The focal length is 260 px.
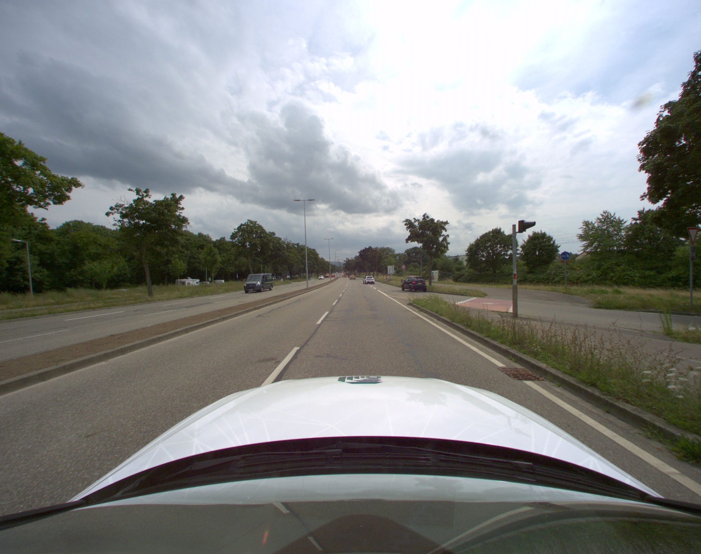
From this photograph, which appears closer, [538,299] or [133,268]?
[538,299]

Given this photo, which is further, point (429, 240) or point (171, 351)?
point (429, 240)

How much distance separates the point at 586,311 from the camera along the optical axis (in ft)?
36.3

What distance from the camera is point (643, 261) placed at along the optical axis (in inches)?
1428

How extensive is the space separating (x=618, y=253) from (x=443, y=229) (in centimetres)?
3318

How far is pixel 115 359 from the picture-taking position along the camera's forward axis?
5.15m

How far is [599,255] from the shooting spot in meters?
43.1

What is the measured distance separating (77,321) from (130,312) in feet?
10.4

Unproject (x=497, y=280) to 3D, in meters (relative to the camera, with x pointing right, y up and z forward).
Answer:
(29.96, -0.79, 53.27)

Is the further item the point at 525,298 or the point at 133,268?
the point at 133,268

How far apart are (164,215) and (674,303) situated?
32248 millimetres

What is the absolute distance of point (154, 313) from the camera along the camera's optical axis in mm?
13598

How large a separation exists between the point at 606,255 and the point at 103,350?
55.9 meters

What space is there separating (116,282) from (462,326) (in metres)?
62.1

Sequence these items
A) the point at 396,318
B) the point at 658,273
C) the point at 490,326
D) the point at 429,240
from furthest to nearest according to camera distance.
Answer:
the point at 658,273
the point at 429,240
the point at 396,318
the point at 490,326

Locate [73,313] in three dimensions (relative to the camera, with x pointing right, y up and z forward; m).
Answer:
(-16.33, -2.13, 15.99)

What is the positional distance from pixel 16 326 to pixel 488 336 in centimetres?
1782

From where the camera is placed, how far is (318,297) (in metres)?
19.3

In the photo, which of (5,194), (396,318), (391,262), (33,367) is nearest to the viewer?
(33,367)

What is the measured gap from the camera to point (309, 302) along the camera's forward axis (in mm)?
16055

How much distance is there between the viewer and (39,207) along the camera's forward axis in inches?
596

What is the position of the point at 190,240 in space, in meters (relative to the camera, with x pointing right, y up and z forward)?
(-44.63, 10.15, 74.75)

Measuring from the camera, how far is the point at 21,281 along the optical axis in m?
30.4
